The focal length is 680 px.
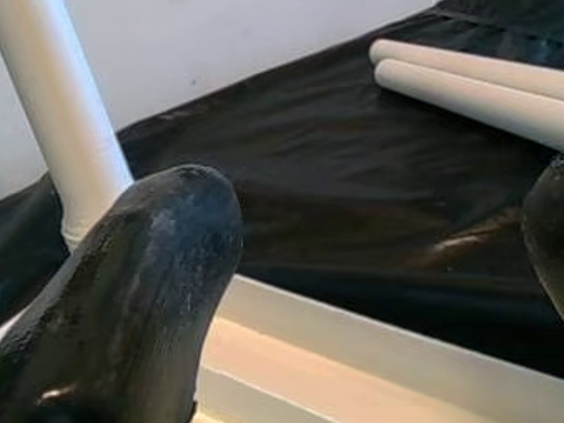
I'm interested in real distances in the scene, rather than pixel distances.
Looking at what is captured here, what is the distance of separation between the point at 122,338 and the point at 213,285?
27 millimetres

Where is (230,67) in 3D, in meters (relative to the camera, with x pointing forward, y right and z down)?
(0.663, -0.050, -0.143)

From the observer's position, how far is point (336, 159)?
1.721 feet

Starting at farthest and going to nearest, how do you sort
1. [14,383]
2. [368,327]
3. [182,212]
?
1. [368,327]
2. [182,212]
3. [14,383]

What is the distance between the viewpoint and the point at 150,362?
0.068 metres

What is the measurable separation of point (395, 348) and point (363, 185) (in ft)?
0.690

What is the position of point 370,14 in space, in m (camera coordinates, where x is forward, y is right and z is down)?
(0.776, 0.105, -0.234)

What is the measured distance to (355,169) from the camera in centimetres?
49.9

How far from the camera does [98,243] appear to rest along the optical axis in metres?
0.074

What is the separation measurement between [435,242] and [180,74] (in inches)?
13.20

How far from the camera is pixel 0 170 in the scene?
0.532m

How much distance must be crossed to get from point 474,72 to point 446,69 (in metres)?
0.033

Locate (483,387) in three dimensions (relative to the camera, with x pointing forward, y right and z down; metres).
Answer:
(0.256, 0.077, 0.067)

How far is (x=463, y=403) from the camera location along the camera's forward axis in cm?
26.4

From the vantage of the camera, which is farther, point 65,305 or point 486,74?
point 486,74

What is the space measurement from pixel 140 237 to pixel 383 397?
22.8 cm

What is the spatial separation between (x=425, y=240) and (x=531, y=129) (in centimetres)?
13.2

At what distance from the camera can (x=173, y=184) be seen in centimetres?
8.9

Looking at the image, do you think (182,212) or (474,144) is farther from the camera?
(474,144)

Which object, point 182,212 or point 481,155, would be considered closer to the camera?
point 182,212

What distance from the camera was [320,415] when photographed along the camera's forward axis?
263mm

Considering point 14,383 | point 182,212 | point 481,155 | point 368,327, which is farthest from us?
point 481,155

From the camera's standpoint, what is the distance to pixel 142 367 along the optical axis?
0.066 m
